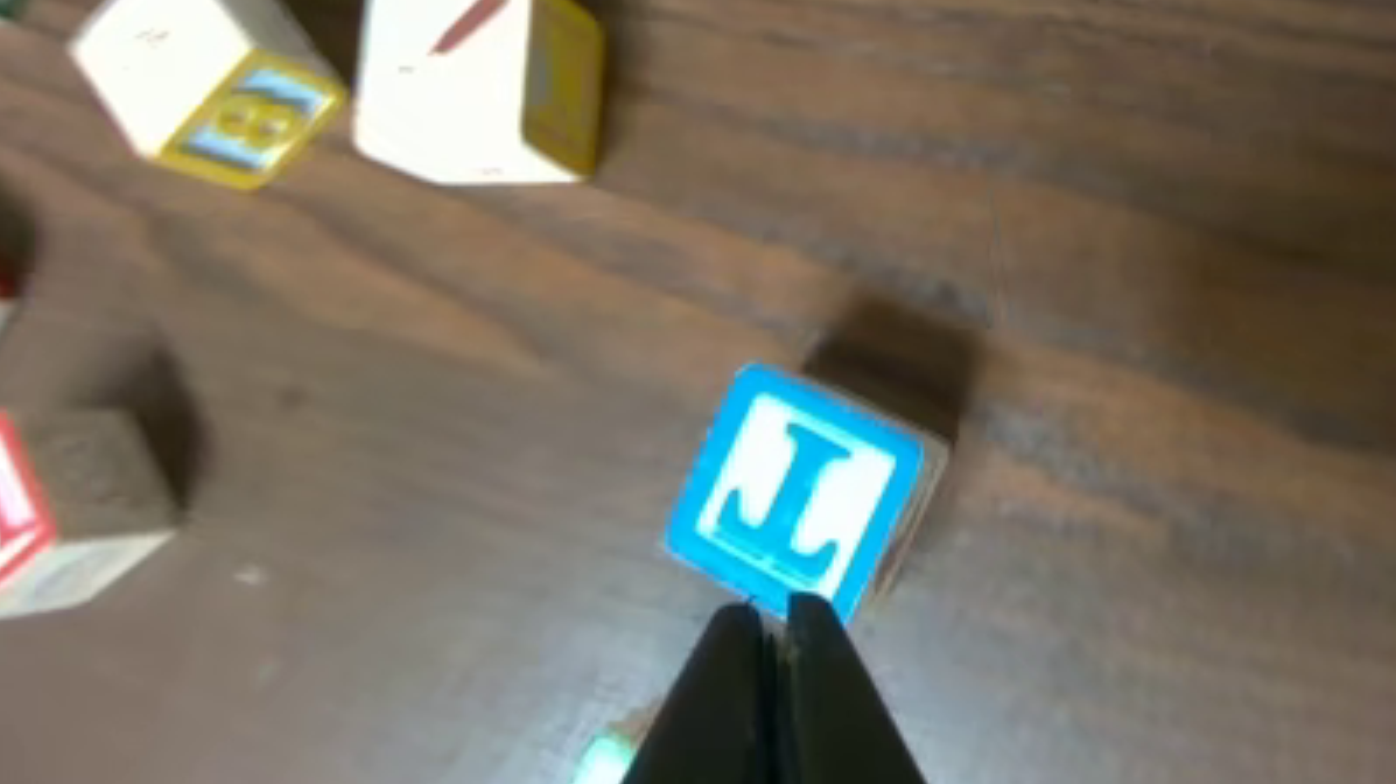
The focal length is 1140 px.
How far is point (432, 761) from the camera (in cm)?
20.4
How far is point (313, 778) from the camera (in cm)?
21.1
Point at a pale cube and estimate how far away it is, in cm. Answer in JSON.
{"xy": [215, 82], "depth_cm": 20.0}
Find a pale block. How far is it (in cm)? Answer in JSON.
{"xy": [36, 509], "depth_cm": 20.1}
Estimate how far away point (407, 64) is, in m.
0.189
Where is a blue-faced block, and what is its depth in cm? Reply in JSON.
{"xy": [813, 474], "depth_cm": 16.0}
